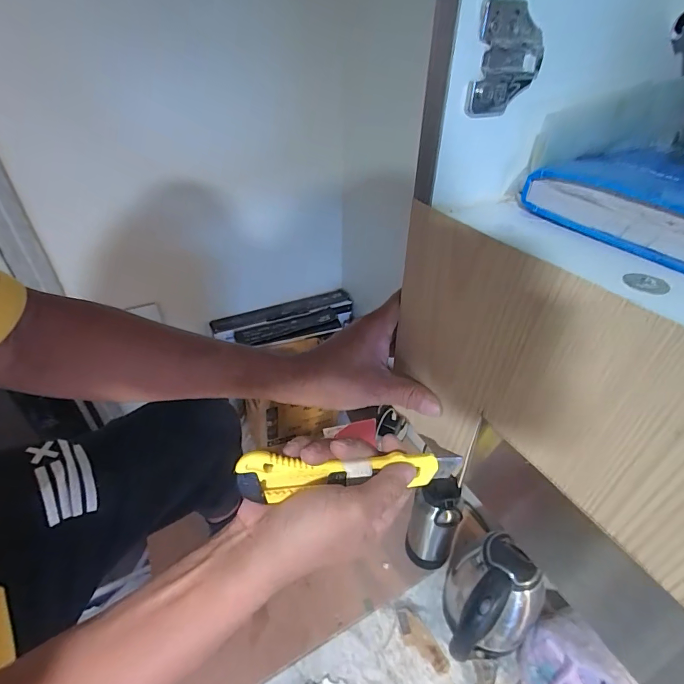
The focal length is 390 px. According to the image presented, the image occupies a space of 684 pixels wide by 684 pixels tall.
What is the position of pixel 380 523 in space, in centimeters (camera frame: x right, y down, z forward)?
(2.6, 12.3, 26.7)

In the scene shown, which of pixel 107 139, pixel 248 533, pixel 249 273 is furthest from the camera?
pixel 249 273

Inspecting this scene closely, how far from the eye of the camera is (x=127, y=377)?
31.2 centimetres

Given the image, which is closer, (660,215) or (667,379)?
(667,379)

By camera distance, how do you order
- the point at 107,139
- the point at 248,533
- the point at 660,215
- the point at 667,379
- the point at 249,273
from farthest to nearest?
the point at 249,273
the point at 107,139
the point at 248,533
the point at 660,215
the point at 667,379

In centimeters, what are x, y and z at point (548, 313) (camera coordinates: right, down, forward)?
(10.6, -1.4, 20.0)

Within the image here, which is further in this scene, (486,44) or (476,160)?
(476,160)

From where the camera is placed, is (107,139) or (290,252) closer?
(107,139)

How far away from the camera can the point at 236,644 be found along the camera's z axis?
72.0 centimetres

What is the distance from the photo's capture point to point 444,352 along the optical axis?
0.298 m

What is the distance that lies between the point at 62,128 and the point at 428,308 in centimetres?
100.9

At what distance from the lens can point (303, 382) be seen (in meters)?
0.313

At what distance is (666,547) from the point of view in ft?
0.590

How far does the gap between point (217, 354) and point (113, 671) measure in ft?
0.663

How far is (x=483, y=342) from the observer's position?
0.844 ft

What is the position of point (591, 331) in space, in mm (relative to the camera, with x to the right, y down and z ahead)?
(117, -5, 181)

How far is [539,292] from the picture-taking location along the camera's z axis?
0.201m

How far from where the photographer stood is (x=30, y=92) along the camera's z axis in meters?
0.833

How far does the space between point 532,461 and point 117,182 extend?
1.103 m

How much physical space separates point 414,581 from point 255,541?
27.38 inches

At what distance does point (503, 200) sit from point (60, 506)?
52.4 cm

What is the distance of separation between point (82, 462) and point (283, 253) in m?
0.808

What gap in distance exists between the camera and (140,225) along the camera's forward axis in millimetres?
1063
